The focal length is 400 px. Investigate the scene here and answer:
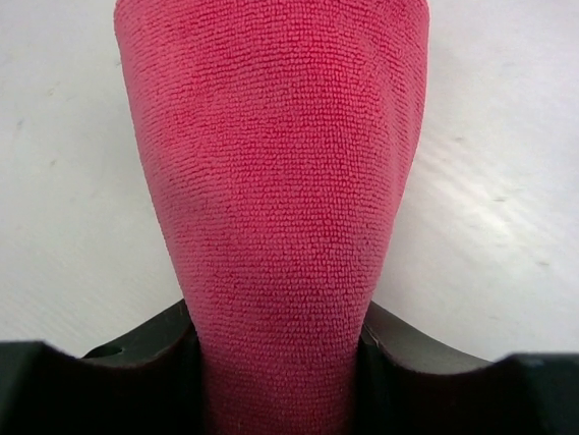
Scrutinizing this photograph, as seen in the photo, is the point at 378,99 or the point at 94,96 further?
the point at 94,96

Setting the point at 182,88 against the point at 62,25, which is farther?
the point at 62,25

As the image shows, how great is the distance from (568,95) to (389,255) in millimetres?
92

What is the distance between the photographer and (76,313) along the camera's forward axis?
18.6 cm

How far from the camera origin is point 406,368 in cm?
3.3

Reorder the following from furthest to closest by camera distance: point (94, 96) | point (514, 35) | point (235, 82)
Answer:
point (94, 96), point (514, 35), point (235, 82)

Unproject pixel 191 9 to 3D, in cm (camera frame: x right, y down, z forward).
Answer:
(-2.0, -4.2, 8.1)

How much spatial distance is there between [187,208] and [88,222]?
0.122 meters

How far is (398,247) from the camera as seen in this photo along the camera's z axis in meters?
0.168

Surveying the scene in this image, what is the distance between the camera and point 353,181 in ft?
0.269

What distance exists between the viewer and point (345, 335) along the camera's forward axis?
8.1 cm

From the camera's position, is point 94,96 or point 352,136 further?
point 94,96

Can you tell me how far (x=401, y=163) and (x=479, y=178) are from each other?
82 mm

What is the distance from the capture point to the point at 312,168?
8.0cm

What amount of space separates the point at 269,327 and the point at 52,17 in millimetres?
179

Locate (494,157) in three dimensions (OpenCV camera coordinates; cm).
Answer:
(8.2, -2.4, 16.1)

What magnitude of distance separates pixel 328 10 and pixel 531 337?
15.5 centimetres

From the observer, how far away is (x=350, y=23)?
8.2 centimetres

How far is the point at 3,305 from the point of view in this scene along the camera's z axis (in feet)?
0.625

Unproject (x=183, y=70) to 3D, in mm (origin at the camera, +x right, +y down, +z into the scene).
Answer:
(-22, -30, 83)

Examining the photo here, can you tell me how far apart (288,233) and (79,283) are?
0.147m

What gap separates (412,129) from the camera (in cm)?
10.2

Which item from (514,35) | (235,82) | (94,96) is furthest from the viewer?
(94,96)
